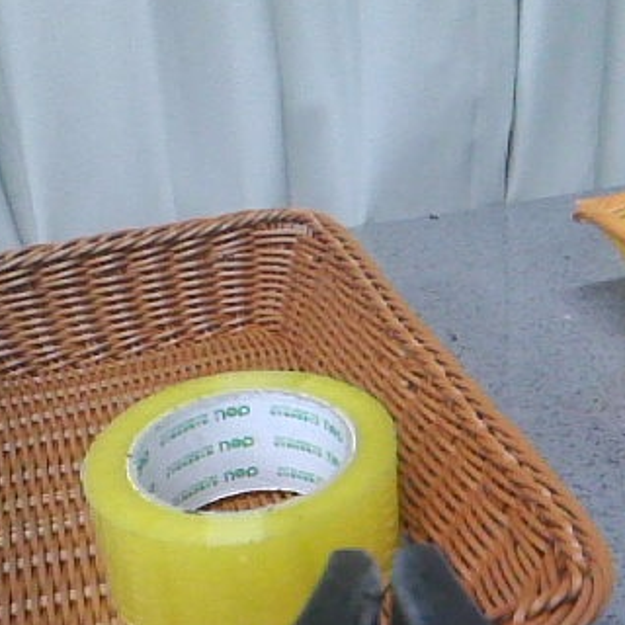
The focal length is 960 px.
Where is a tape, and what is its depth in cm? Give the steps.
Pixel: (209, 583)
Endpoints: (98, 539), (396, 489)
Size in pixels = √((396 - 98)² + (539 - 489)²) = 302 px
Actual size ≈ 10.1 cm
Depth = focal length · actual size / size in pixels = 960 · 10.1 / 302 = 32.1 cm
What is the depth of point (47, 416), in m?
0.46
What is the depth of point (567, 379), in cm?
50.3
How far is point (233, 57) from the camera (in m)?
0.62
